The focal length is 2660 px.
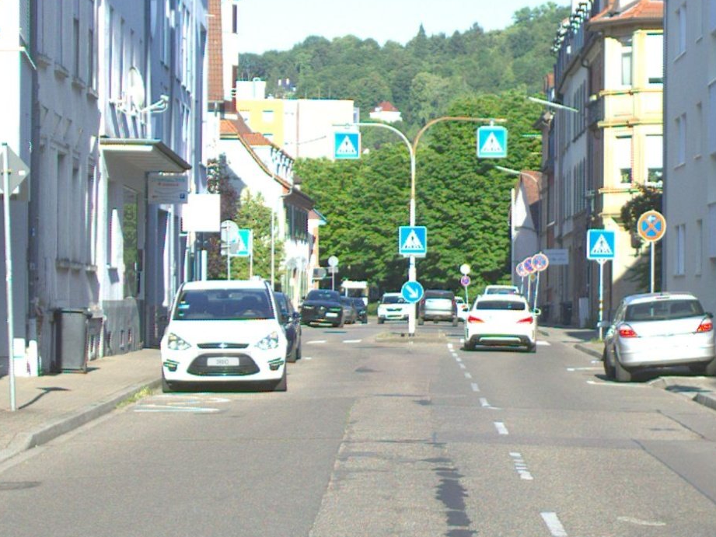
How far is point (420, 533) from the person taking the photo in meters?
16.9

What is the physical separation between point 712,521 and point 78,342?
2645cm

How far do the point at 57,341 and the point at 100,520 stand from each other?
77.2 ft

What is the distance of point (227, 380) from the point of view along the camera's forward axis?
38.1 metres

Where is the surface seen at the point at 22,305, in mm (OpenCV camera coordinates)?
(-5090, 558, 40380)

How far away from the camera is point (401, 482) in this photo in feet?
68.0

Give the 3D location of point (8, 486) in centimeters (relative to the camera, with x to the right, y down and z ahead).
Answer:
(-273, 169, 2081)

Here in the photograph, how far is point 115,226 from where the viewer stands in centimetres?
5008

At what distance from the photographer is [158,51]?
5756cm

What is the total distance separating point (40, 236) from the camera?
40.4 m

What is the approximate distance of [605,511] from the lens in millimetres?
18747

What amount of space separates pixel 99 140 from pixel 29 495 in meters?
27.6

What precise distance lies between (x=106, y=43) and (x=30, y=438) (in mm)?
22940

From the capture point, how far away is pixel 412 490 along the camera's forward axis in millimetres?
19990

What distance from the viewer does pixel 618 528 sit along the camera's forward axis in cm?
1744

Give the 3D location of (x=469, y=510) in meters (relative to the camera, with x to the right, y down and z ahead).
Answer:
(0.78, 1.67, 18.43)

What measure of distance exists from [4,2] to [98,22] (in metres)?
11.7
